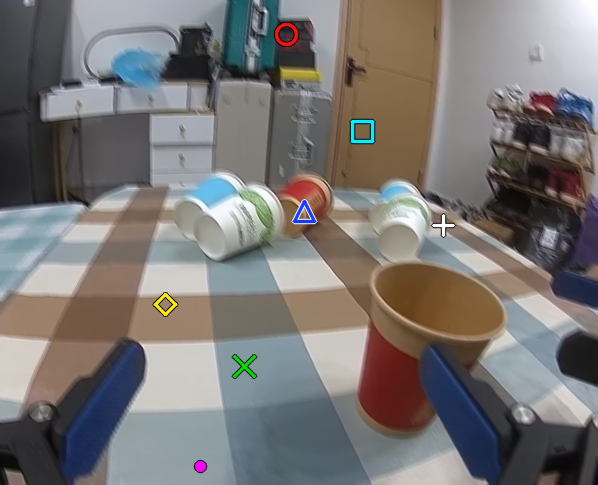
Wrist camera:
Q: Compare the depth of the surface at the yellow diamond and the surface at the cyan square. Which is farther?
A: the surface at the cyan square
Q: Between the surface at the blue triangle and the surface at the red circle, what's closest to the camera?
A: the surface at the blue triangle
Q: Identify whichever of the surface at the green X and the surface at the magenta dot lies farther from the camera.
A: the surface at the green X
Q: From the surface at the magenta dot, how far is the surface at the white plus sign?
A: ~54.3 cm
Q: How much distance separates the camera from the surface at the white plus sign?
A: ~55.4 cm
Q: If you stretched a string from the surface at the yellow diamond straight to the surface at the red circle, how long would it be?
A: ~195.1 cm
